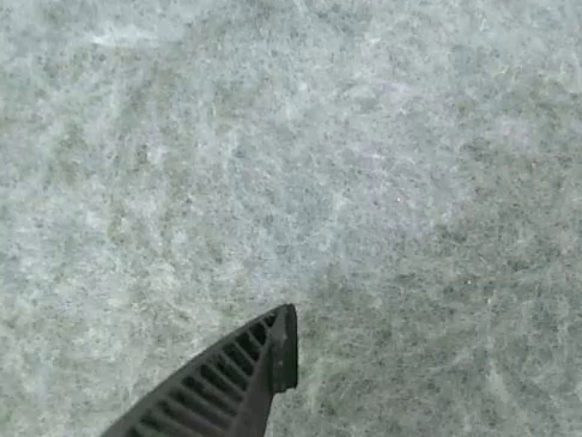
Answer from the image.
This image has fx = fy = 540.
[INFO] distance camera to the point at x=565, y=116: 16.5 cm
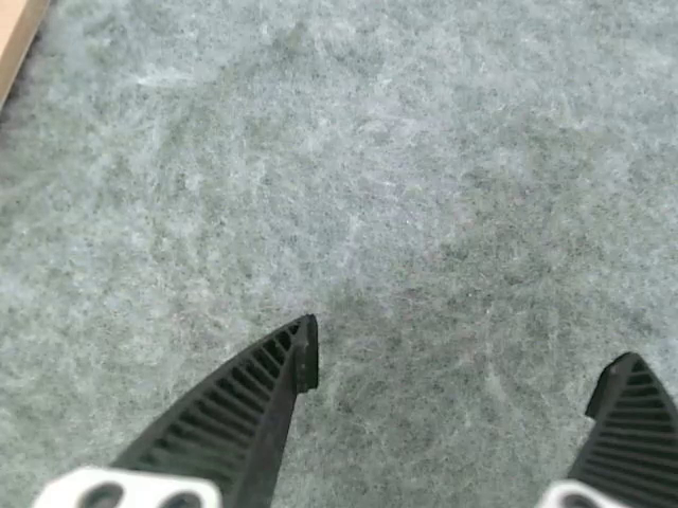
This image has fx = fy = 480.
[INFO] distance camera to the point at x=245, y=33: 16.7 cm
